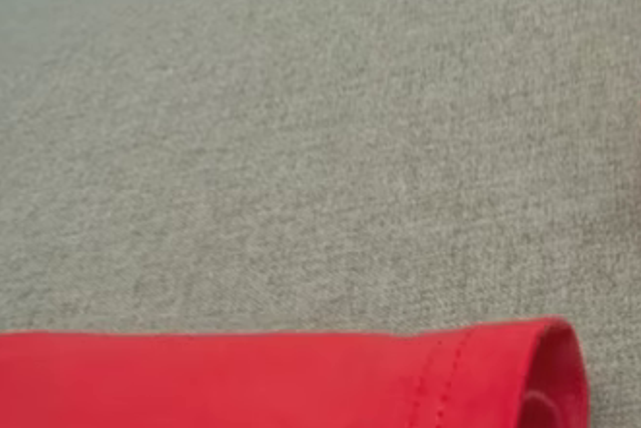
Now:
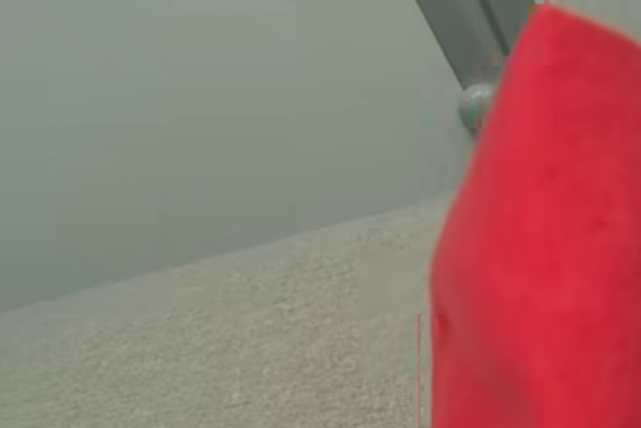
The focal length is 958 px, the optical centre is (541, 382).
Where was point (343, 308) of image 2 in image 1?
out of view
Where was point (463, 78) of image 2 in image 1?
out of view
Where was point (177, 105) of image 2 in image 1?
out of view
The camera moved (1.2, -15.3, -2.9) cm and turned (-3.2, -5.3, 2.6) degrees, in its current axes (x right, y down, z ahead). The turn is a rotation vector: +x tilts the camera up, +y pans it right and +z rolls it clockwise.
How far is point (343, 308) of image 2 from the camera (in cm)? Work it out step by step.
In image 1: out of view, so can't triangulate
Depth ≈ 36.5 cm
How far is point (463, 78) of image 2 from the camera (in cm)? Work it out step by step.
In image 1: out of view, so can't triangulate
Depth ≈ 63.9 cm
